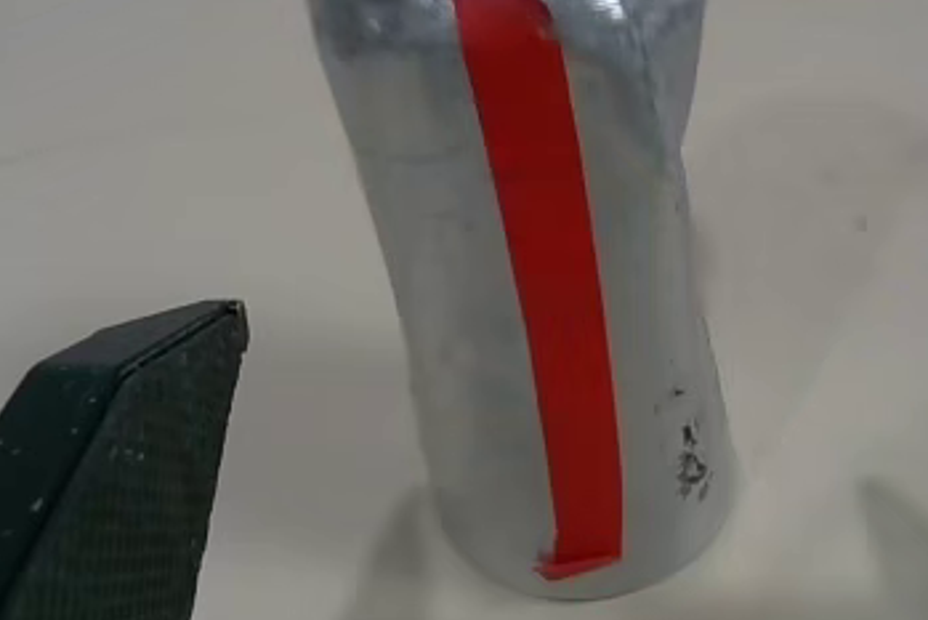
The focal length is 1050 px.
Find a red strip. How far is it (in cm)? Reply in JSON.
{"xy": [517, 73], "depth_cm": 11.0}
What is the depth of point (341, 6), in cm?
11.3
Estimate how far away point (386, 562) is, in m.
0.17
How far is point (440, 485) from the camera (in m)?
0.16
